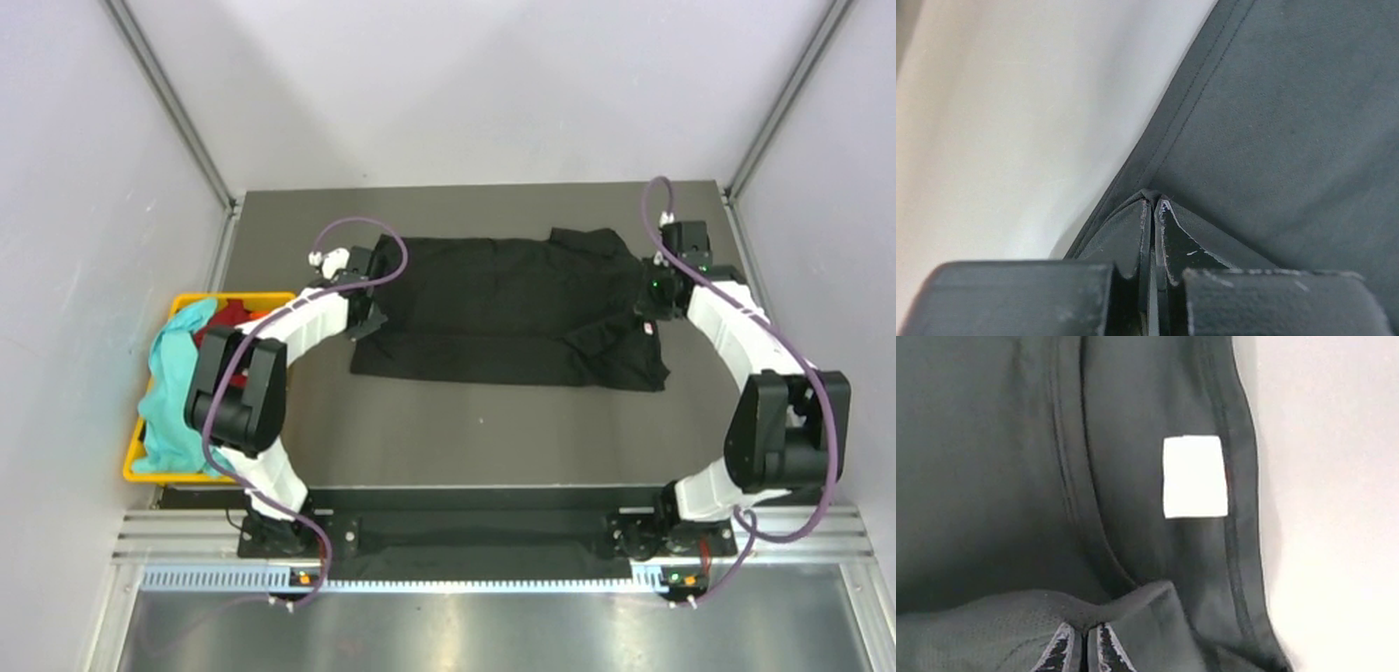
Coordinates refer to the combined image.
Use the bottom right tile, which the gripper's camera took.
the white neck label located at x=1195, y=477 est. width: 2.5 centimetres
